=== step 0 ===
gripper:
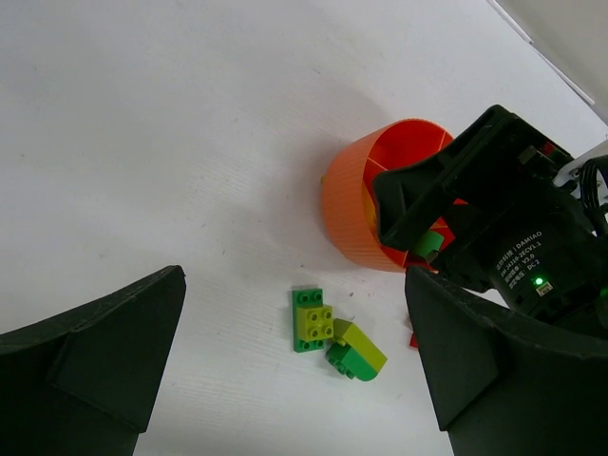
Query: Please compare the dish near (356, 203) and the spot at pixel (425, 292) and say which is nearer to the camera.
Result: Looks like the spot at pixel (425, 292).
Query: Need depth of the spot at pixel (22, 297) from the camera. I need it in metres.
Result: 0.284 meters or so.
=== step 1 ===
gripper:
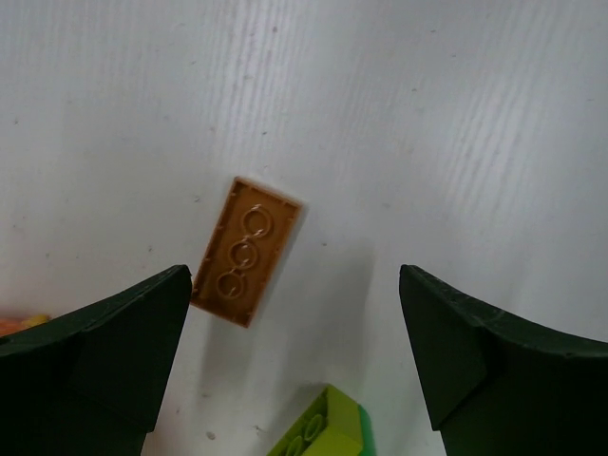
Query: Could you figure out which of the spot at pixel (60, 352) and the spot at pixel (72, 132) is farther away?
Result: The spot at pixel (72, 132) is more distant.
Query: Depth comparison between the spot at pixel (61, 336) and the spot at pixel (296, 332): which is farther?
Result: It would be the spot at pixel (296, 332).
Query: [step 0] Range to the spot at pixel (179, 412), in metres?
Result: About 0.332 meters from the camera.
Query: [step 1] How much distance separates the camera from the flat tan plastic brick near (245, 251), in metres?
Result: 0.174 meters.
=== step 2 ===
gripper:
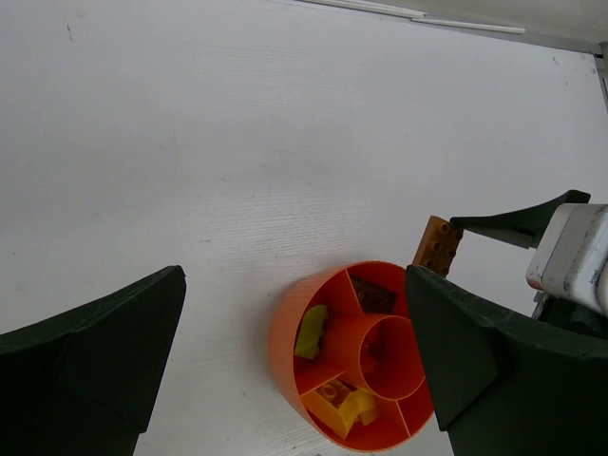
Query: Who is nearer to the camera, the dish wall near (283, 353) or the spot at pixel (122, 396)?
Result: Closer: the spot at pixel (122, 396)
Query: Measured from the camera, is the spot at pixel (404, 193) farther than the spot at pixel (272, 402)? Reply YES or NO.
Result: YES
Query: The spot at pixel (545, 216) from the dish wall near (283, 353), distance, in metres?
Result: roughly 0.207 meters
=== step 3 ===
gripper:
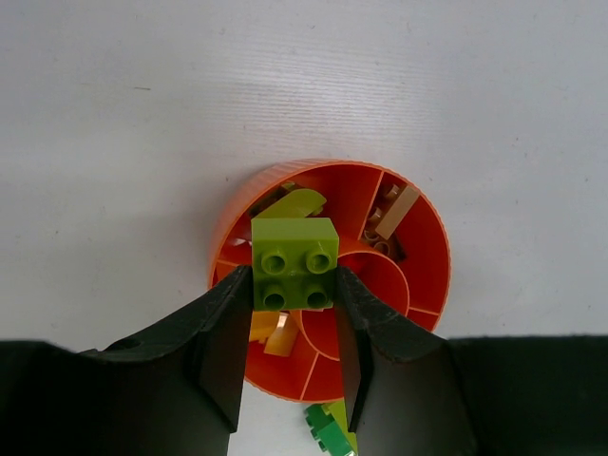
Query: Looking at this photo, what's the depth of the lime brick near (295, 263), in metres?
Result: I'd estimate 0.137 meters.
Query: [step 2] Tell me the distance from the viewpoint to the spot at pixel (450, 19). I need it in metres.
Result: The camera is 0.541 meters from the spot at pixel (450, 19).
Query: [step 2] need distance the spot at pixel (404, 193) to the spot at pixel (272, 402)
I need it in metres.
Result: 0.276 meters or so.
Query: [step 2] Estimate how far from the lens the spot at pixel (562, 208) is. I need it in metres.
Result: Somewhere near 0.164 meters.
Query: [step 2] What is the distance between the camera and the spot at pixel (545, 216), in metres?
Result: I'd estimate 0.227 meters.
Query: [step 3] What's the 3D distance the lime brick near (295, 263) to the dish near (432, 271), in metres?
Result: About 0.139 meters apart.
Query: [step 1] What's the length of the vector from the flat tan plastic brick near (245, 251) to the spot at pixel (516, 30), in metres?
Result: approx 0.151 meters
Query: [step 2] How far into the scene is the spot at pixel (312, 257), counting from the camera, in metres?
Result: Looks like 0.393 meters.
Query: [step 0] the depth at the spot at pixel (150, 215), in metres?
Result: Its depth is about 0.329 meters.
